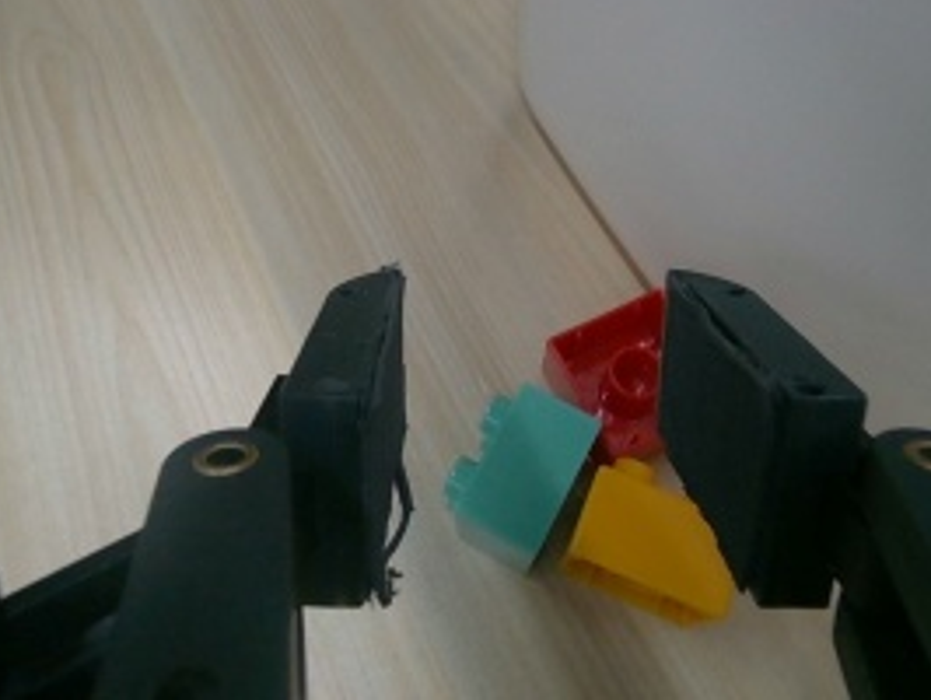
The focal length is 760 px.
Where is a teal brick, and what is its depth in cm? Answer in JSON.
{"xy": [523, 477], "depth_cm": 15.5}
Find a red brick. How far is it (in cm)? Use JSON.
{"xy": [614, 369], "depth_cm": 17.8}
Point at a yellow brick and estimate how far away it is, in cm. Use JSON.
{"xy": [645, 547], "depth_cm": 14.8}
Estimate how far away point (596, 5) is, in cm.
16.1
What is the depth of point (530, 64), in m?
0.210
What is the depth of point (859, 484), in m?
0.069
